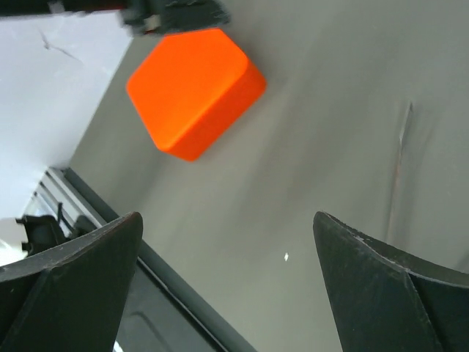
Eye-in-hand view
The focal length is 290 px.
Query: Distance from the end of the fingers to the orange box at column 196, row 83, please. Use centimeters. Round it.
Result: Looks like 31 cm.
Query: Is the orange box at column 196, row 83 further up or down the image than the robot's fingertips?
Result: In the image, the orange box at column 196, row 83 appears further up.
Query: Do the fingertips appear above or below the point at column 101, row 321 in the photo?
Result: In the photo, the fingertips are above the point at column 101, row 321.
